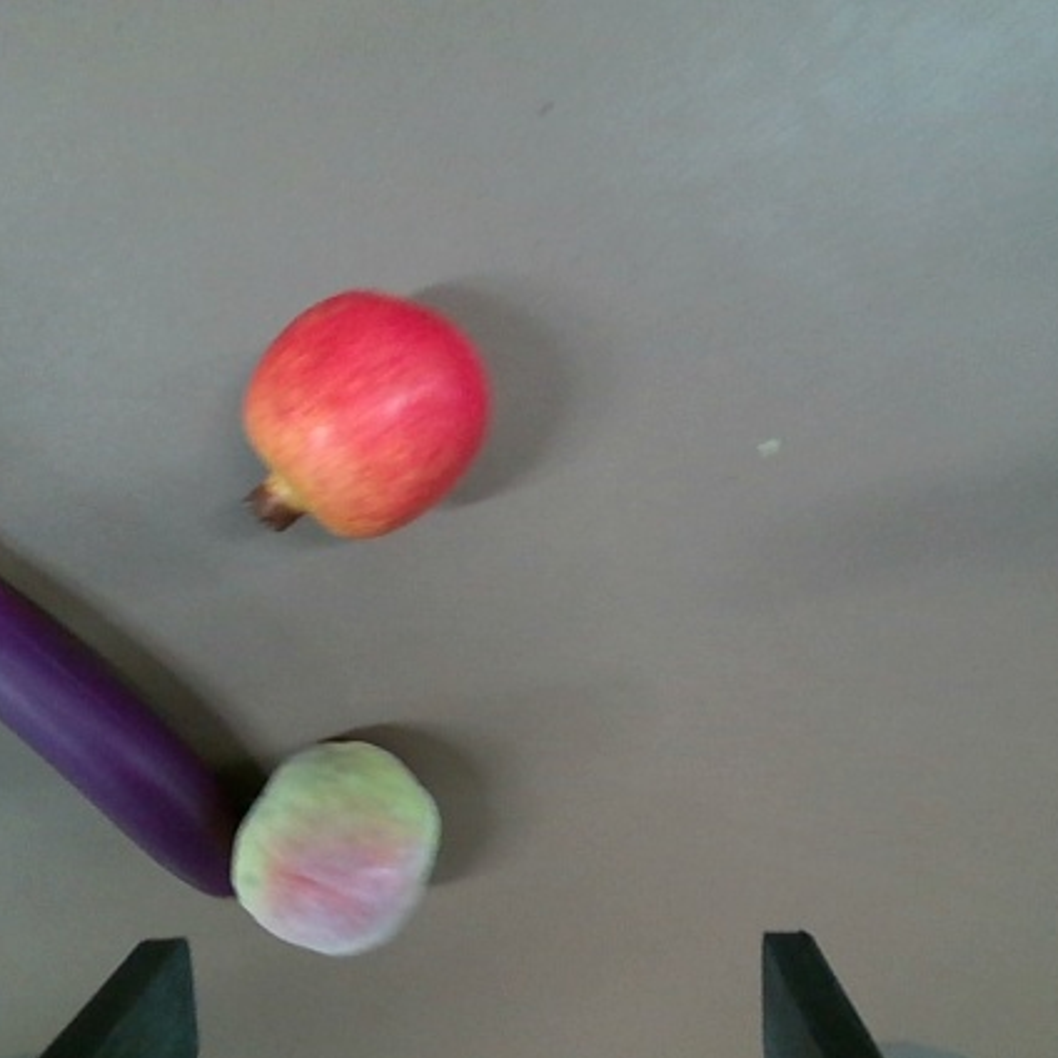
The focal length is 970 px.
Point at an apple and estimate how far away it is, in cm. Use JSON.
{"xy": [368, 412], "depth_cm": 28.1}
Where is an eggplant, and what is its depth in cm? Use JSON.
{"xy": [16, 674], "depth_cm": 34.5}
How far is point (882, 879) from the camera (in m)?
0.40
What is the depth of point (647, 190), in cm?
32.4
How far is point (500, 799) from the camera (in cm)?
39.4
